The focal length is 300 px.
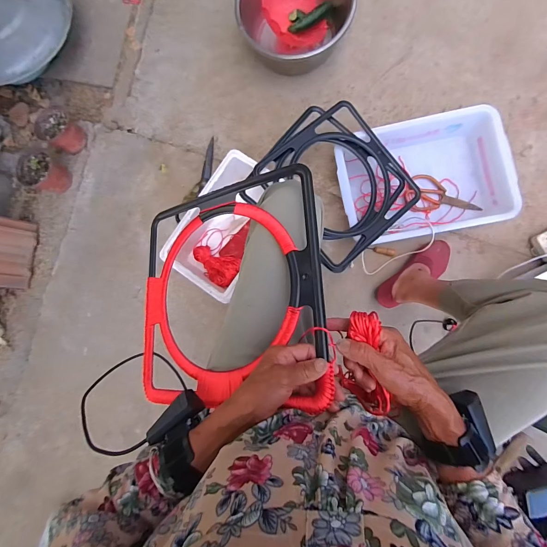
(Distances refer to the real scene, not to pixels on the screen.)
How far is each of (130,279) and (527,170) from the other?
121.3 cm

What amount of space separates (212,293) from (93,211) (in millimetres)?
511

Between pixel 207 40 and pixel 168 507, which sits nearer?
pixel 168 507

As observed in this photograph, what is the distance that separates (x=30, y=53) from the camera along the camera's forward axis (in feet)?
2.86

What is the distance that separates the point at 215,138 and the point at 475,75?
0.78 meters

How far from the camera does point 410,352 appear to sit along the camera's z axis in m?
0.35

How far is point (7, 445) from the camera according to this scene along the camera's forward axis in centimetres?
96.2

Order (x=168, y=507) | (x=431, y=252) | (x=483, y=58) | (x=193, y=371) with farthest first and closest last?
(x=483, y=58)
(x=431, y=252)
(x=193, y=371)
(x=168, y=507)

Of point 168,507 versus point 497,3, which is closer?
point 168,507

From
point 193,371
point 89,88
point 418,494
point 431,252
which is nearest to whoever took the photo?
point 418,494

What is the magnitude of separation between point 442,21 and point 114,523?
4.331 feet

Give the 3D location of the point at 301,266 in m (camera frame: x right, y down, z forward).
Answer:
(0.037, -0.009, 0.394)

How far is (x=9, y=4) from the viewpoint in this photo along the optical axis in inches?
33.12

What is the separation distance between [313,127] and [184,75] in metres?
0.48

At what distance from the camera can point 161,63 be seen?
935 millimetres

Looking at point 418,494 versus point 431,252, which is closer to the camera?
point 418,494

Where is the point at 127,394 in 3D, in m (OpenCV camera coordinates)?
(-0.430, 0.355, 0.879)

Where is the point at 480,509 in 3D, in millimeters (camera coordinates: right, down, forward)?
(211, 240, 304)

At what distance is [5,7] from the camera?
33.11 inches

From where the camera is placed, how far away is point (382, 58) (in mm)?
888

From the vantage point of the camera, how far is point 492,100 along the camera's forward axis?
0.84 metres

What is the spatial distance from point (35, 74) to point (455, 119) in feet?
4.14

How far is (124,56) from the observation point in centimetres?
97.4
